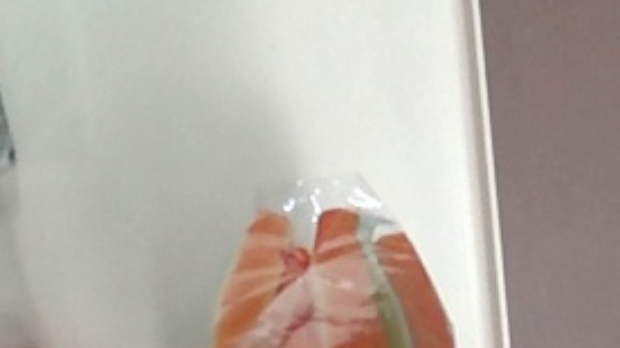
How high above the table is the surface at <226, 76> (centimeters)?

Around 0.0 cm.

